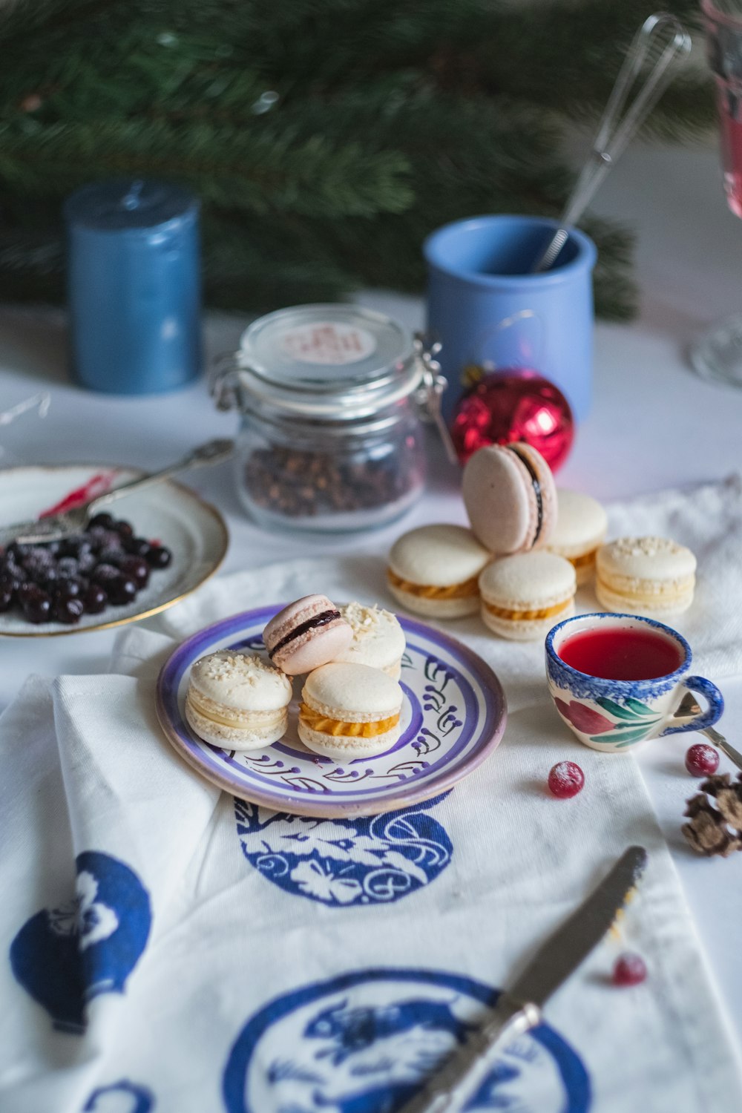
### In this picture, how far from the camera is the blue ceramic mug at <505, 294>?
103.1 centimeters

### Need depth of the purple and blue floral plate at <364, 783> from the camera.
81.3 centimeters

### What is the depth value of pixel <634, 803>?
81.3 centimeters

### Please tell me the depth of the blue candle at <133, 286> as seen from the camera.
110.6 centimeters

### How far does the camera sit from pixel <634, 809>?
81.1 centimeters

